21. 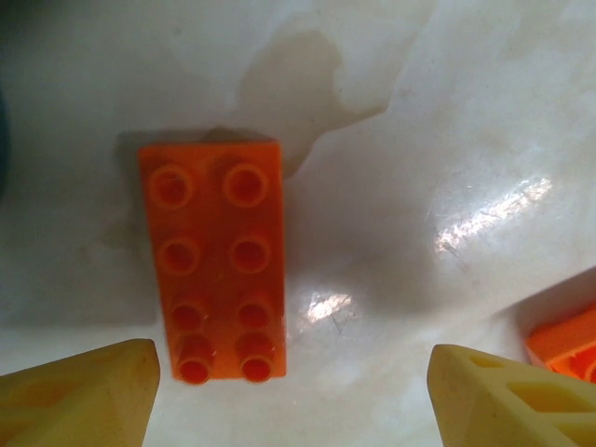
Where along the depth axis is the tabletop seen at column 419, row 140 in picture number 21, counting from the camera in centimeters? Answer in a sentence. The range from the camera to the tabletop seen at column 419, row 140 in picture number 21 is 9.0 centimeters.
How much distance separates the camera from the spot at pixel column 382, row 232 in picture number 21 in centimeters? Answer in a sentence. The depth of the spot at pixel column 382, row 232 in picture number 21 is 9.8 centimeters.
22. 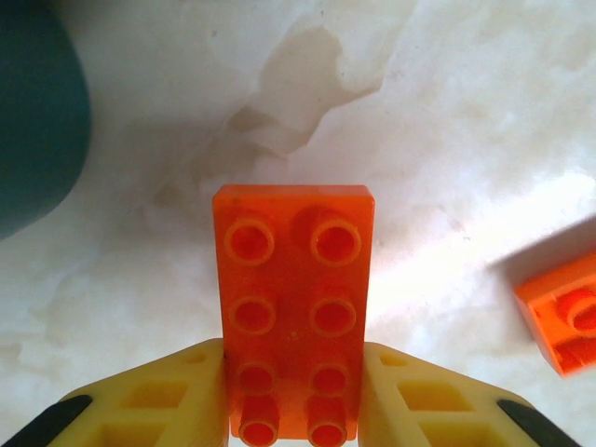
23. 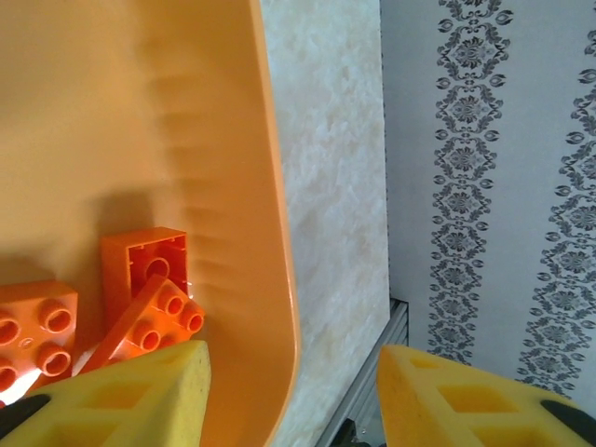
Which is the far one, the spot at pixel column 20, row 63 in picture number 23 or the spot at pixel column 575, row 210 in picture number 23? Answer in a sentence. As for the spot at pixel column 20, row 63 in picture number 23 and the spot at pixel column 575, row 210 in picture number 23, the farther away is the spot at pixel column 575, row 210 in picture number 23.
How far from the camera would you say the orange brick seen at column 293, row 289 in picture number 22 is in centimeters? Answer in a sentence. The orange brick seen at column 293, row 289 in picture number 22 lies at roughly 7.6 centimeters from the camera.
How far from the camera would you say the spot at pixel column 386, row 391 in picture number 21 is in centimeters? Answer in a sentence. Seen from the camera, the spot at pixel column 386, row 391 in picture number 21 lies at a depth of 11.6 centimeters.
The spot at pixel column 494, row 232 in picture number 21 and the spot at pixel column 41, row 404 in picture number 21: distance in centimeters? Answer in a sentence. In the real scene, the spot at pixel column 494, row 232 in picture number 21 and the spot at pixel column 41, row 404 in picture number 21 are separated by 11.3 centimeters, point to point.
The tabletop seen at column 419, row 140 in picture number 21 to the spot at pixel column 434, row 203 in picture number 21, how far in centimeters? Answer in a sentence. The segment joining the tabletop seen at column 419, row 140 in picture number 21 and the spot at pixel column 434, row 203 in picture number 21 has a length of 1.7 centimeters.
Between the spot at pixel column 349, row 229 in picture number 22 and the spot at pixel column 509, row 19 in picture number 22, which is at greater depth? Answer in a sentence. Of the spot at pixel column 349, row 229 in picture number 22 and the spot at pixel column 509, row 19 in picture number 22, the one farther from the camera is the spot at pixel column 509, row 19 in picture number 22.
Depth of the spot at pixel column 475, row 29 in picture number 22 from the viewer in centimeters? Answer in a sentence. The distance between the camera and the spot at pixel column 475, row 29 in picture number 22 comes out to 10.0 centimeters.
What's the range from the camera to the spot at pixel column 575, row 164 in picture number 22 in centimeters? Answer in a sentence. The spot at pixel column 575, row 164 in picture number 22 appears at a camera distance of 11.0 centimeters.
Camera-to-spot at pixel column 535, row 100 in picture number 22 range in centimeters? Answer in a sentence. Relative to the camera, the spot at pixel column 535, row 100 in picture number 22 sits at a depth of 10.5 centimeters.
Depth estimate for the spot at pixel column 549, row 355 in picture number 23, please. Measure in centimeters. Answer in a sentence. Along the camera's viewing axis, the spot at pixel column 549, row 355 in picture number 23 is 50.0 centimeters out.
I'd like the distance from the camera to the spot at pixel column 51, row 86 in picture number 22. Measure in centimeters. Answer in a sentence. The spot at pixel column 51, row 86 in picture number 22 sits 8.6 centimeters from the camera.
